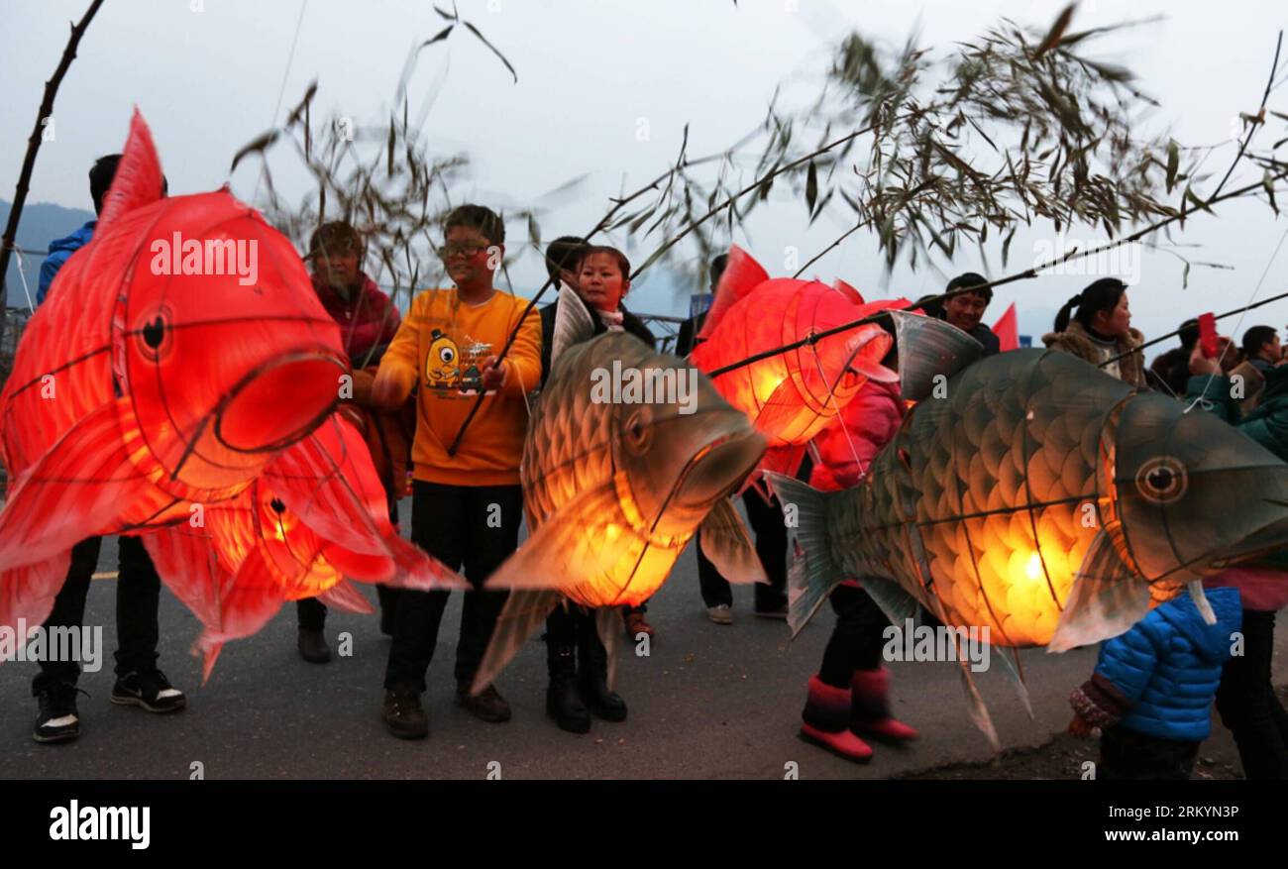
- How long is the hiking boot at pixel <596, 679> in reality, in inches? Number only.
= 12.0
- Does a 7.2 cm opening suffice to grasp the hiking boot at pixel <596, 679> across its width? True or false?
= False.
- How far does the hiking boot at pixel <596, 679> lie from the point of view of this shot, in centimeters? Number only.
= 360.0
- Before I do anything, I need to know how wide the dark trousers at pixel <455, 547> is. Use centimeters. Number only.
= 31.5
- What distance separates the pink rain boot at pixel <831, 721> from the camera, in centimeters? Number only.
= 336.4
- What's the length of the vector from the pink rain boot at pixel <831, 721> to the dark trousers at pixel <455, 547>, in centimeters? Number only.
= 128.7
